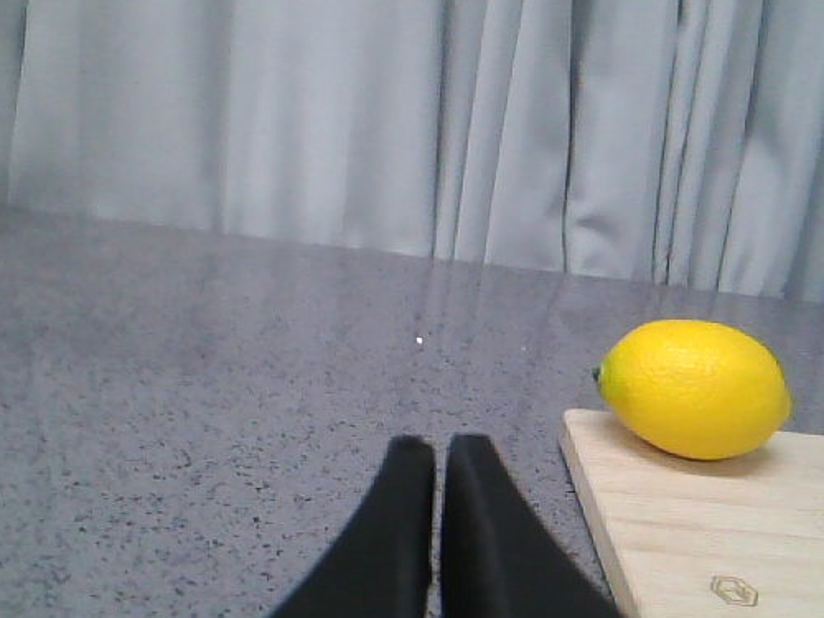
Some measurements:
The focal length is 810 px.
Query: Is the lemon more than 3.5cm in width?
Result: Yes.
Query: Vertically in the image, from the board at (801, 562) to the lemon: up or down?
Result: up
Query: To get the lemon to the horizontal middle of the wrist-camera image, which way does it need to be moved sideways?
Result: left
Query: Which way must the board at (801, 562) move to be centred horizontally in the photo, right or left?
Result: left
